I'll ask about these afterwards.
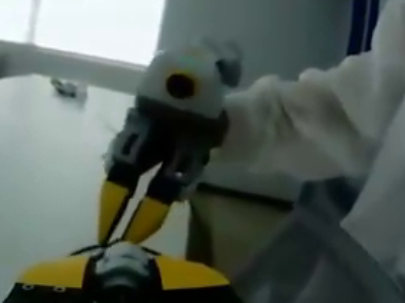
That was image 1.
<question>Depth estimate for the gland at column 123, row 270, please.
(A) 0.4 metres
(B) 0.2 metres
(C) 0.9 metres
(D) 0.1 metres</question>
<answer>D</answer>
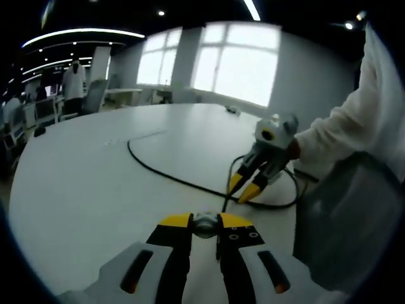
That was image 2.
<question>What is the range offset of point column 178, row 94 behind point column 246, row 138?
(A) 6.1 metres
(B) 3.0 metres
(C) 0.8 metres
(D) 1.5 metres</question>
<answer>C</answer>
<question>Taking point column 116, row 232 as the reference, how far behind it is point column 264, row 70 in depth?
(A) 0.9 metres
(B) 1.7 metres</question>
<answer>B</answer>
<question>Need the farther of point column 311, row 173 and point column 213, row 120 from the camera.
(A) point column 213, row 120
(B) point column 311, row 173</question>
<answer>B</answer>
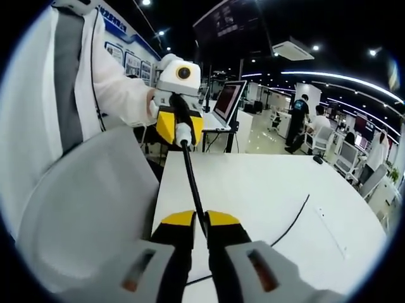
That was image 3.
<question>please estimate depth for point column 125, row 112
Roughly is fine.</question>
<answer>0.3 metres</answer>
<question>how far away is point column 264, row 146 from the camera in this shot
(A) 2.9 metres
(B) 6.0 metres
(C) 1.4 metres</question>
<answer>A</answer>
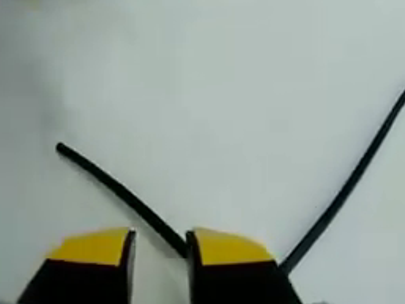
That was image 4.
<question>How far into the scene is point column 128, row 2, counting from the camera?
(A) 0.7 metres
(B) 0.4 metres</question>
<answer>B</answer>
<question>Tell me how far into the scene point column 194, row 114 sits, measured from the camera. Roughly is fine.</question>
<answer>0.2 metres</answer>
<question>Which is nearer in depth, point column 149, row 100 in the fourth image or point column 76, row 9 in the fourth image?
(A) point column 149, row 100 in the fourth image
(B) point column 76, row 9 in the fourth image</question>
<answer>A</answer>
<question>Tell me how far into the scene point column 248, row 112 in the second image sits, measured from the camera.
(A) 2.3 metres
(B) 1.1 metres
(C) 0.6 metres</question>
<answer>A</answer>
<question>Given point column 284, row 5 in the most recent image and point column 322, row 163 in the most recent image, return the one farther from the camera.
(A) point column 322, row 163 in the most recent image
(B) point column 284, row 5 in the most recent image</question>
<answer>B</answer>
